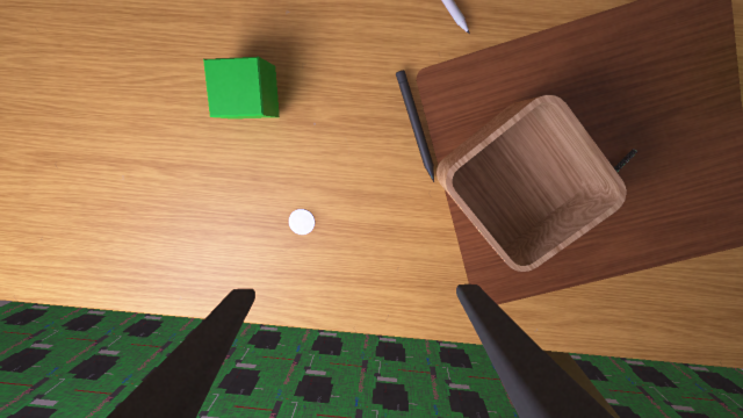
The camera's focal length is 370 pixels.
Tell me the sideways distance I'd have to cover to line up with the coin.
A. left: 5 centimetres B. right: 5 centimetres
A. left: 5 centimetres
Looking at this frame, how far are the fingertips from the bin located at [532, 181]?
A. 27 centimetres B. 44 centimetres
A. 27 centimetres
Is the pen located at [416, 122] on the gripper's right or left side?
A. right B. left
A. right
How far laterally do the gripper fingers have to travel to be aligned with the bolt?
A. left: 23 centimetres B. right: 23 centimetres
B. right: 23 centimetres
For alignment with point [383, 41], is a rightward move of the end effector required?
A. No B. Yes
B. Yes
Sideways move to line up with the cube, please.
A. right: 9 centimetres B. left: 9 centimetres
B. left: 9 centimetres
